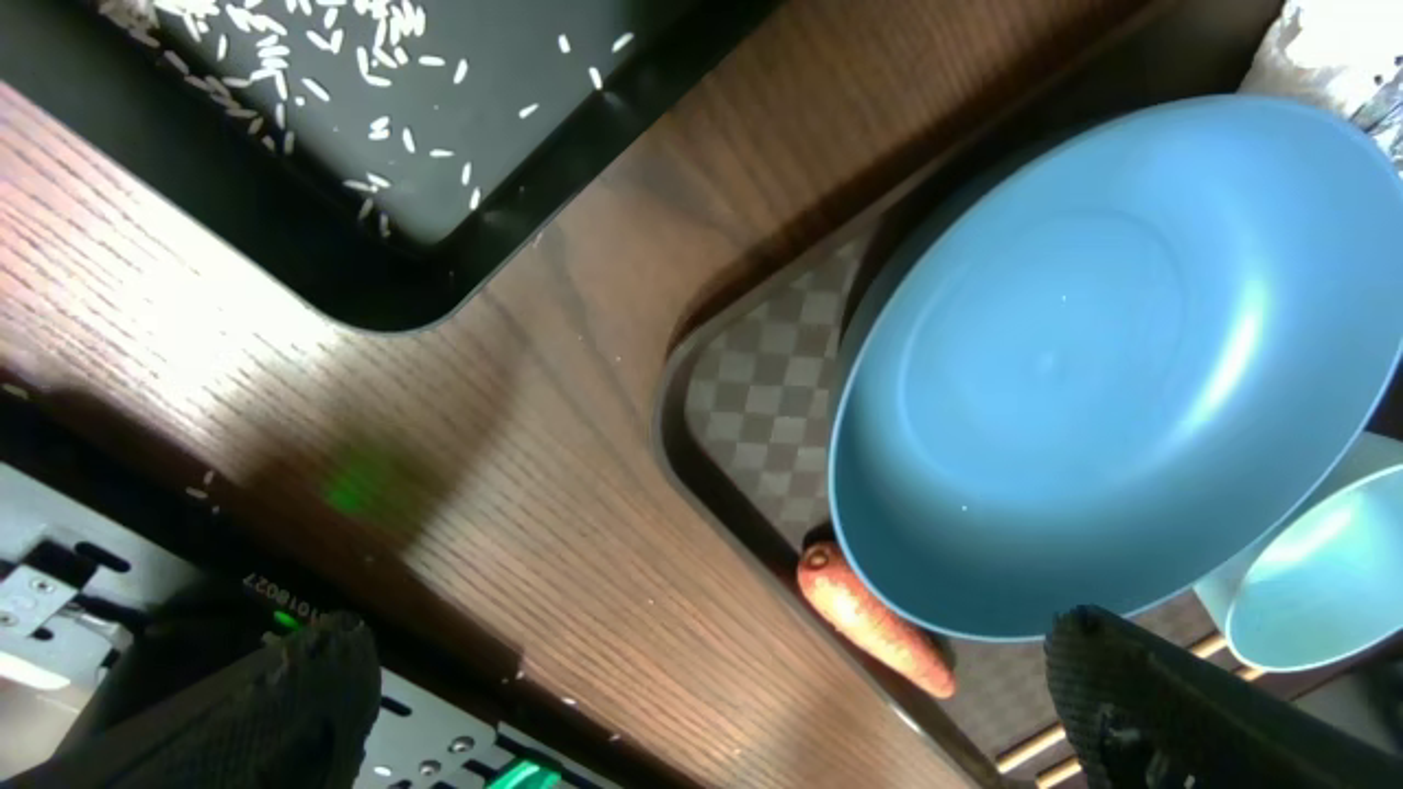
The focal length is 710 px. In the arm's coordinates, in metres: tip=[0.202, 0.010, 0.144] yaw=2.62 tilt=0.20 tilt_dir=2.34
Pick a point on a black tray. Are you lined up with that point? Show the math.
Black tray: pixel (386, 286)
Going straight down, the gripper lands at: (612, 270)
Offset right in the picture ≈ -0.064 m
Offset up in the picture ≈ 0.005 m, ignoring height (the point only appears below the landing spot because of the viewpoint)
Picture right, in the arm's axes = (cos(yaw), sin(yaw)) = (cos(2.62), sin(2.62)) = (-0.867, 0.498)
Picture up, in the arm's axes = (-sin(yaw), cos(yaw)) = (-0.498, -0.867)
Move = offset right × picture right + offset up × picture up = -0.064 × (-0.867, 0.498) + 0.005 × (-0.498, -0.867) = (0.053, -0.036) m
Target = tip + move = (0.202, 0.010) + (0.053, -0.036) = (0.255, -0.026) m
Distance to move = √(0.053² + (-0.036)²) = 0.064 m
Lined up (within 0.02 m)? 0.064 ≥ 0.02, so no
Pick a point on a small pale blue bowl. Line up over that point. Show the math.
Small pale blue bowl: pixel (1123, 353)
Going straight down, the gripper lands at: (612, 270)
Offset right in the picture ≈ 0.193 m
Offset up in the picture ≈ -0.040 m
Picture right, in the arm's axes = (cos(yaw), sin(yaw)) = (cos(2.62), sin(2.62)) = (-0.867, 0.498)
Picture up, in the arm's axes = (-sin(yaw), cos(yaw)) = (-0.498, -0.867)
Move = offset right × picture right + offset up × picture up = 0.193 × (-0.867, 0.498) + (-0.040) × (-0.498, -0.867) = (-0.147, 0.131) m
Target = tip + move = (0.202, 0.010) + (-0.147, 0.131) = (0.055, 0.141) m
Distance to move = √((-0.147)² + 0.131²) = 0.197 m
Lined up already (within 0.02 m)? 0.197 ≥ 0.02, so no
